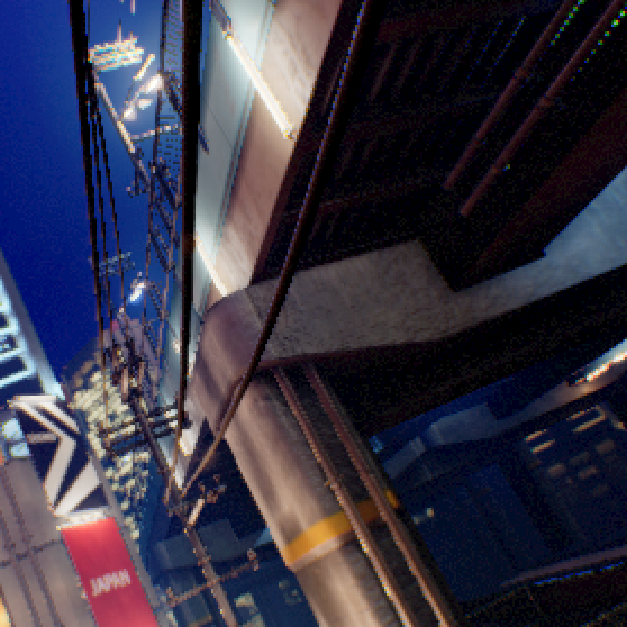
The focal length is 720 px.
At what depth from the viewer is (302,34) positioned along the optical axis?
8767 millimetres

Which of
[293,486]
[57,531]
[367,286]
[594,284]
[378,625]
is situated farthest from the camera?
[57,531]

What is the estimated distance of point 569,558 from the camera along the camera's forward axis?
116 ft

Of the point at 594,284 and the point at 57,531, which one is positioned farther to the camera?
the point at 57,531

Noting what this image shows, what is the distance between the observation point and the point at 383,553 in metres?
11.9

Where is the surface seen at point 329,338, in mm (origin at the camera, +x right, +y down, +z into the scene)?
(208, 464, 12780)

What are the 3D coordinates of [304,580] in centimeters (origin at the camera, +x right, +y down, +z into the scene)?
(-21, 516, 1361)

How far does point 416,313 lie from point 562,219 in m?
2.92

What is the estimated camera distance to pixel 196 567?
36005 millimetres

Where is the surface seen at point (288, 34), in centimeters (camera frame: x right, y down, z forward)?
(-36, -334, 903)

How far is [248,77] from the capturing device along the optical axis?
10240 millimetres

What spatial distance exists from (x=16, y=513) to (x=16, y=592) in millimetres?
2341

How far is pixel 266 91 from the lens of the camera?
9.87 meters

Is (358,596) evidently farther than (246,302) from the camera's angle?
No

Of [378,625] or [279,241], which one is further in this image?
[279,241]

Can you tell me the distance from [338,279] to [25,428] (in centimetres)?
1454

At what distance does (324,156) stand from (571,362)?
36.9 meters

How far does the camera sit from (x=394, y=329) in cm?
1319

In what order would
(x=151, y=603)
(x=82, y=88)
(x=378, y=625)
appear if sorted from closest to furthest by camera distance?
(x=82, y=88) → (x=378, y=625) → (x=151, y=603)

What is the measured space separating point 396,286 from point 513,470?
5066 centimetres

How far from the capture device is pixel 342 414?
1275 centimetres

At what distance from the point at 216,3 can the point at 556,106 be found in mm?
4792

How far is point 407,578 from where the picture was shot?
1182 centimetres
